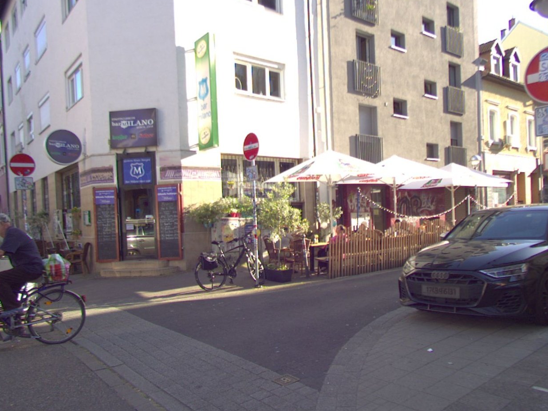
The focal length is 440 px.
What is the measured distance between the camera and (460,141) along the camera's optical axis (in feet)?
71.9

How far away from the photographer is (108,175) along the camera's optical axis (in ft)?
41.6

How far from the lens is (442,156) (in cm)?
2061

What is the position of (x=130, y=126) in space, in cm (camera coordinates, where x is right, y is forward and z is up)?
(-402, 1253, 214)

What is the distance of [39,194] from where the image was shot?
62.3 feet

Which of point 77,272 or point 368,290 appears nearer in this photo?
point 77,272

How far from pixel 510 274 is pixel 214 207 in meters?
8.43

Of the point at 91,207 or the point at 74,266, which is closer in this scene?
the point at 74,266

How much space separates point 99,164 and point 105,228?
1.79 metres

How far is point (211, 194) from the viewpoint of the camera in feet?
42.3

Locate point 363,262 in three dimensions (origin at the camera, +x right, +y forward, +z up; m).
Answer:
(2.26, 11.14, -1.42)

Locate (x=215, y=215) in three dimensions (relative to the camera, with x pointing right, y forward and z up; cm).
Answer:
(-161, 1227, -26)

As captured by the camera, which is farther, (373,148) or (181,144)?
(373,148)

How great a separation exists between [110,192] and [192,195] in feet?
7.54

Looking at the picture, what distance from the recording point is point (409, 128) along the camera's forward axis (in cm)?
1918

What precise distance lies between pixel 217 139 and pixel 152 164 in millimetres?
2039

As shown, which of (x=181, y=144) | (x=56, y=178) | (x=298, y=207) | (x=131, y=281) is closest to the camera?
(x=298, y=207)

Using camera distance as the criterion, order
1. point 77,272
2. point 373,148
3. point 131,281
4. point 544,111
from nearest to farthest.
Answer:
point 544,111 → point 77,272 → point 131,281 → point 373,148

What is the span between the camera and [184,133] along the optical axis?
493 inches

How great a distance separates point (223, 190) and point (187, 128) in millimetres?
2008

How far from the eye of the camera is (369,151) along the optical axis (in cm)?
1749

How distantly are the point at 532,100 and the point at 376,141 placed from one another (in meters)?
13.3

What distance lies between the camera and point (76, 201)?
15.0 meters
